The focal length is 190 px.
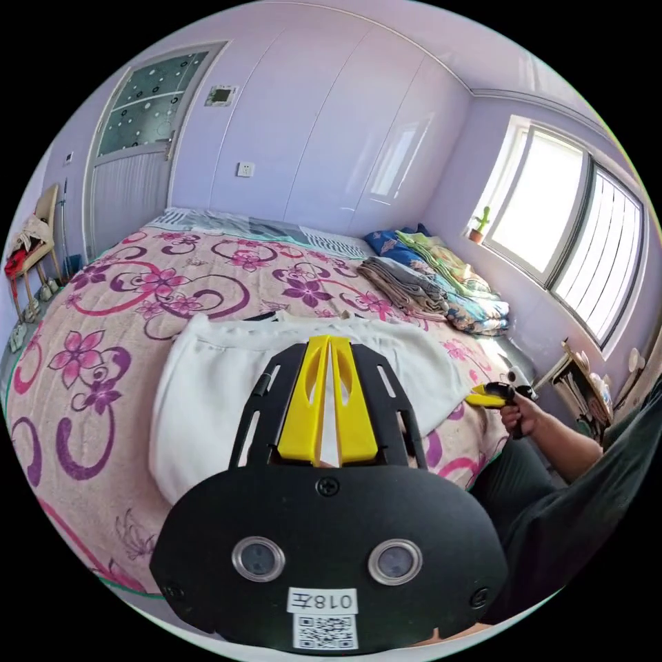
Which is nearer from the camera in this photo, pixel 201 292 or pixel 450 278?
pixel 201 292

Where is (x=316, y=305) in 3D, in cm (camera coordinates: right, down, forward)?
(-4.6, -8.5, 53.6)

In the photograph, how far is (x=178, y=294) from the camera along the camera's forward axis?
0.361 m

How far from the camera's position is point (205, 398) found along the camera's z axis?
0.715ft

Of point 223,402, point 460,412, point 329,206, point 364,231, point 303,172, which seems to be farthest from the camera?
point 364,231

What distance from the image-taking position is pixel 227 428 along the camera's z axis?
19.7 centimetres

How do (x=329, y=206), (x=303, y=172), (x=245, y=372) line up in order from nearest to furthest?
(x=245, y=372), (x=303, y=172), (x=329, y=206)

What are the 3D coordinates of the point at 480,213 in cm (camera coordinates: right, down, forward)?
(127.4, -105.8, 117.0)

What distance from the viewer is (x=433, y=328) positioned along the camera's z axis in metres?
0.726

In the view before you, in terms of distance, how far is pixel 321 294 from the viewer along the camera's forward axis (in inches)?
23.27

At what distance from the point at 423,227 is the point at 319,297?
1552mm

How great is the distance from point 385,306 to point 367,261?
0.340 meters

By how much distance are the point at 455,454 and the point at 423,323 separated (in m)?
0.526

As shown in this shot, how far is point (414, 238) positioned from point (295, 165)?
1038 mm

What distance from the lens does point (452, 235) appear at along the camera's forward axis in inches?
53.67

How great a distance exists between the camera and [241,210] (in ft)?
3.616

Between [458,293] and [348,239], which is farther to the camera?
[348,239]

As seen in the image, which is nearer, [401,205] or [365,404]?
[365,404]

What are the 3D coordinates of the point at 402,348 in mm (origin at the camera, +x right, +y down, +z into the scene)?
(172, 30, 465)

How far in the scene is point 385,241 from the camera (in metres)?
1.324

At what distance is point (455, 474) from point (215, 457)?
1.314 feet

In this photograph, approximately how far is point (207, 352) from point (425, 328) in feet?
2.296

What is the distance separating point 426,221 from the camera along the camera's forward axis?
1.548m
